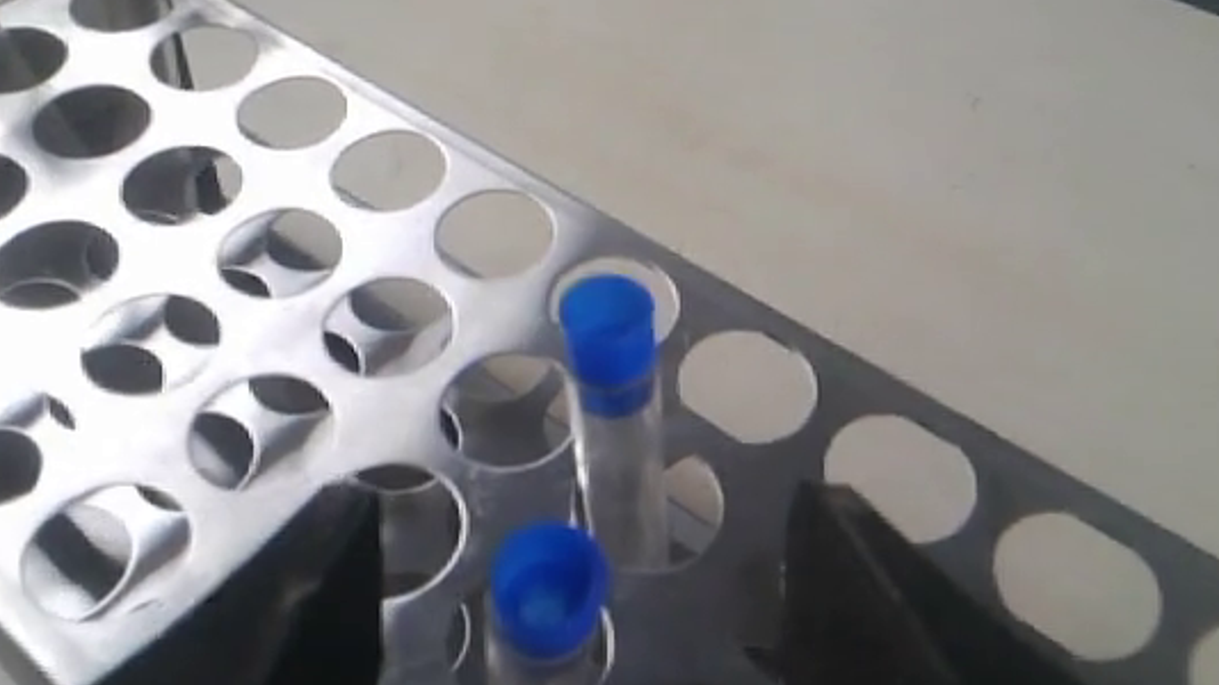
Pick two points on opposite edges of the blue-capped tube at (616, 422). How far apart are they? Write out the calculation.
Physical size ≈ 1.1 cm
Opposite edges: (577, 425), (661, 420)
Size in pixels = sqrt((661 - 577)^2 + (425 - 420)^2) = 84 px
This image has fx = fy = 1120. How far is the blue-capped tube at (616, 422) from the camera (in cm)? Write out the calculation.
Distance = focal length * physical size / size in pixels = 1120 * 1.1 / 84 = 14.7 cm
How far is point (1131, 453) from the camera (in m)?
0.271
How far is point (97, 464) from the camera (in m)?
0.162
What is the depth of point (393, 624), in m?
0.147
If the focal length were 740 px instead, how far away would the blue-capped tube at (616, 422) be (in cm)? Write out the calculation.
Distance = focal length * physical size / size in pixels = 740 * 1.1 / 84 = 9.7 cm
